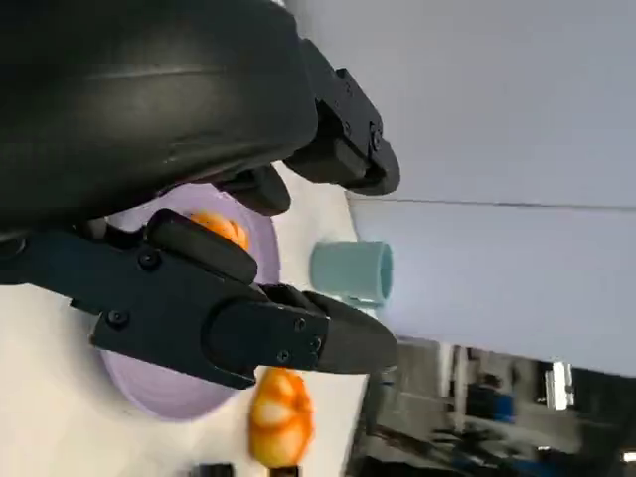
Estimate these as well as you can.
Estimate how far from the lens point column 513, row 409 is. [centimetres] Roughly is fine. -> 294
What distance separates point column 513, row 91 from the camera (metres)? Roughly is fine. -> 0.42
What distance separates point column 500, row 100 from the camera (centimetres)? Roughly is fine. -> 43
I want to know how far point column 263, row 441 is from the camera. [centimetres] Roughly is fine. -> 38
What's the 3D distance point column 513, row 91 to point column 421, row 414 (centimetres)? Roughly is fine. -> 311
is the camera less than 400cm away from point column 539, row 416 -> yes
